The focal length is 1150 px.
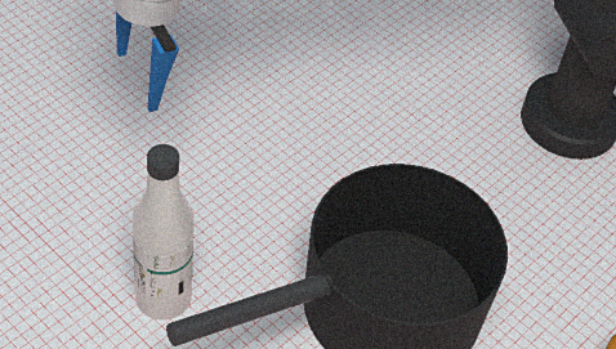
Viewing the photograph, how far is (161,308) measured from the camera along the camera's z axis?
119.0cm

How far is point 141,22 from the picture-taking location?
107.5 cm

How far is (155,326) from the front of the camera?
3.942 feet

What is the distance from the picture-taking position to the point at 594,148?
1.39 meters

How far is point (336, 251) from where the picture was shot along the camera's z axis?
4.196ft

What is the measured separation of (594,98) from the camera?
135.4cm

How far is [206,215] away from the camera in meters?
1.30

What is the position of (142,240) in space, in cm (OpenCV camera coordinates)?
(-16.0, 6.3, 110.8)

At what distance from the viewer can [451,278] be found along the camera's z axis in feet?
4.17

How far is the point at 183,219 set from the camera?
1101 millimetres
